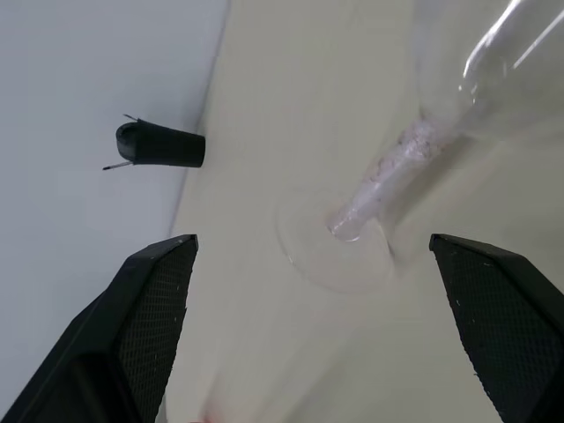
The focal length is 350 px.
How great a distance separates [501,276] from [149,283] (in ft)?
0.235

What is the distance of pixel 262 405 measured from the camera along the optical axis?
14.24 inches

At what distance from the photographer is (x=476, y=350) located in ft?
0.266

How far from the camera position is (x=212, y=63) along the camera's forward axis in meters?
0.589

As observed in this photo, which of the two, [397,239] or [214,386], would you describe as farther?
[214,386]

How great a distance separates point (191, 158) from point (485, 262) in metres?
0.523

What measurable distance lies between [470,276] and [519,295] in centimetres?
1.7

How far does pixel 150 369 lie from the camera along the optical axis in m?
0.067

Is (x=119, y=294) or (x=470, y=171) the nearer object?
(x=119, y=294)

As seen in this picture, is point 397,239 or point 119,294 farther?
point 397,239

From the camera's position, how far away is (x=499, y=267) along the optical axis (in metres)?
0.073

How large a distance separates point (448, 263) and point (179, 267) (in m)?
0.071

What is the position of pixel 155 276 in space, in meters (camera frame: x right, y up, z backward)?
(-0.025, -0.013, -0.072)

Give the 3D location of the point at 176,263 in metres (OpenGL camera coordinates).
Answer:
(-0.025, -0.013, -0.086)

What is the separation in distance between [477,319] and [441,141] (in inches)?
3.80

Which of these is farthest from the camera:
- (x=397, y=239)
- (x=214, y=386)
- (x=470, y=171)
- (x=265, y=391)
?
(x=214, y=386)

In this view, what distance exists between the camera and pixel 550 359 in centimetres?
6.2

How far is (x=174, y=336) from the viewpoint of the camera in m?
0.083

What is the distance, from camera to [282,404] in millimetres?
325

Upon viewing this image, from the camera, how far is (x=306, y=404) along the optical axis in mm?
288

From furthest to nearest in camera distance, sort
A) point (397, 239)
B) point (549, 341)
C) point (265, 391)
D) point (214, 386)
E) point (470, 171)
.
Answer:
1. point (214, 386)
2. point (265, 391)
3. point (397, 239)
4. point (470, 171)
5. point (549, 341)

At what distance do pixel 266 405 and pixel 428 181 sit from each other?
11.61 inches

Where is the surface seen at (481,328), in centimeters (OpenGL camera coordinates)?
(4.7, -2.7, -8.0)
